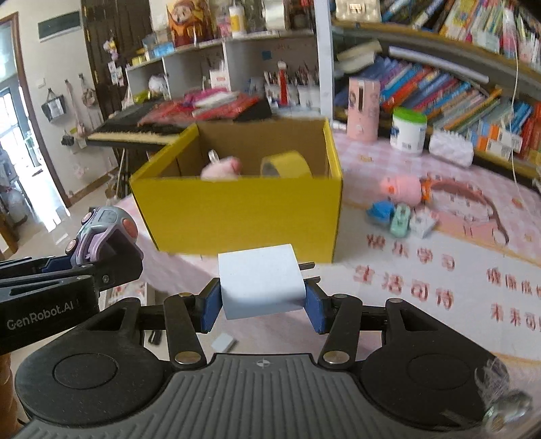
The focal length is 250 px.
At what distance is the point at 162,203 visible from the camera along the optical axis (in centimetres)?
28.5

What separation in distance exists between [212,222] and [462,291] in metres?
0.328

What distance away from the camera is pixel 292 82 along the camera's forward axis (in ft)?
2.874

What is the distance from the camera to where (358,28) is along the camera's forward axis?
0.556 metres

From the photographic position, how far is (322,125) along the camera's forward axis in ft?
1.299

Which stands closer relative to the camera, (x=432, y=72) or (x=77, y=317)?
(x=77, y=317)

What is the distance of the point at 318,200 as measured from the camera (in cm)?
24.6

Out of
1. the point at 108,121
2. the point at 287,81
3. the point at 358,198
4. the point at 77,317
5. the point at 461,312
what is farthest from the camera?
the point at 108,121

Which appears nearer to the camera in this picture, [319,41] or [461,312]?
[461,312]

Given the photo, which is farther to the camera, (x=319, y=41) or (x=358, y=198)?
(x=319, y=41)

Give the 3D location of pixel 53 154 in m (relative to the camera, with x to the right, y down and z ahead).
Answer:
(-2.015, -0.680, 1.764)

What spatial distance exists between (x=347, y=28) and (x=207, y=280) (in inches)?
31.97

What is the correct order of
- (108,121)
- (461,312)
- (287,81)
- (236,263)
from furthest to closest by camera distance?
(108,121) > (287,81) > (461,312) > (236,263)

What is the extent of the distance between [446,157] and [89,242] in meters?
0.704

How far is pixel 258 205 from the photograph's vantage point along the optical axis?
0.263m

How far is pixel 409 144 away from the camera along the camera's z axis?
0.518 m

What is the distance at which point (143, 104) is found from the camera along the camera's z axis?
114.1 centimetres

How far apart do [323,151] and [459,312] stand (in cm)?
33.7

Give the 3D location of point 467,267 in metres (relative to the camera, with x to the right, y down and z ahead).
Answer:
(0.289, 0.062, 0.262)

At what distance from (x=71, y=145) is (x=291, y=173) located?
2.533 meters

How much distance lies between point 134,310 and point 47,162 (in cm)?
269.5

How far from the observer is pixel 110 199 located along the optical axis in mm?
1453

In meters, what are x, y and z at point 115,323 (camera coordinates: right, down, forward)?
(-0.052, 0.035, 0.074)
